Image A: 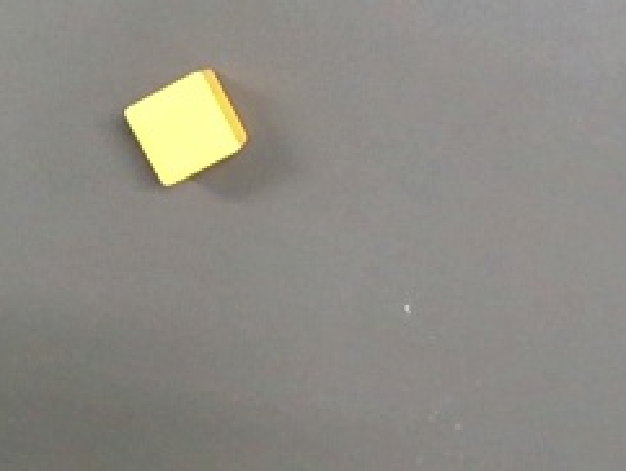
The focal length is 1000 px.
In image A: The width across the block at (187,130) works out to 60 mm.
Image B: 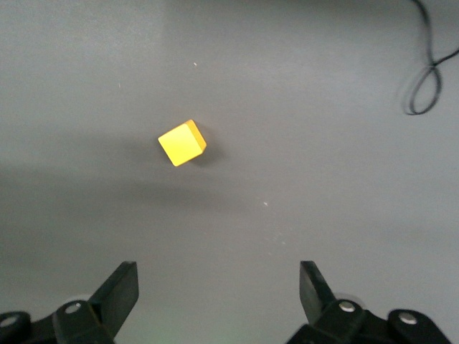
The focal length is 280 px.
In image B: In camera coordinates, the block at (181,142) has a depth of 410 mm.
